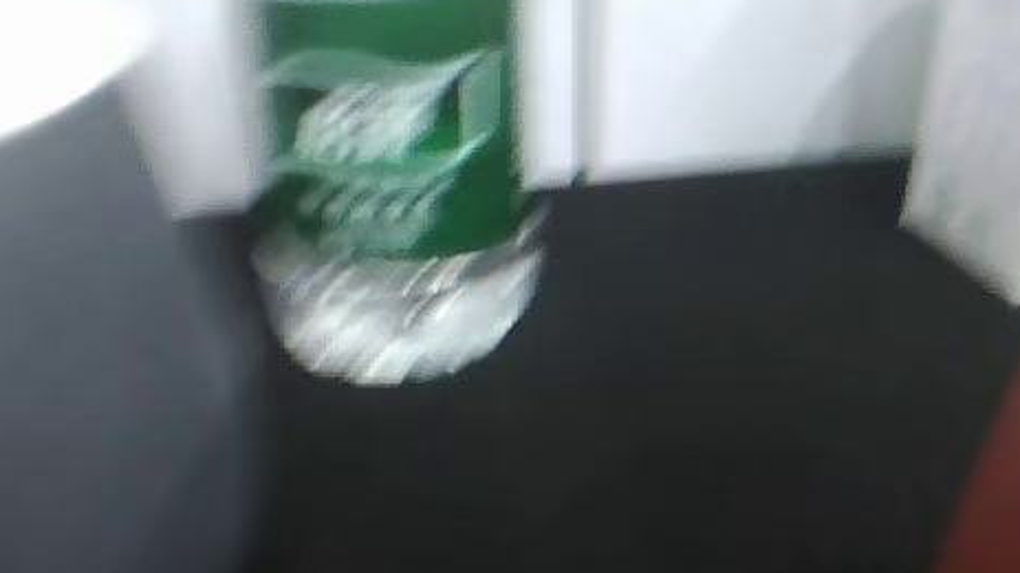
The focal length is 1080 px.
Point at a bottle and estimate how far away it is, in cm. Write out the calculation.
Location: (399, 254)
Edge pixels: (267, 150), (518, 141)
Span in pixels = √((518 - 267)² + (150 - 141)²) = 251 px
True span ≈ 5.1 cm
Distance from the camera = focal length · true span / span in pixels = 1080 · 5.1 / 251 = 21.9 cm
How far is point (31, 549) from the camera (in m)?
0.126
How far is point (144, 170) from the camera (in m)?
0.134
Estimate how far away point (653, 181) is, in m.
0.316
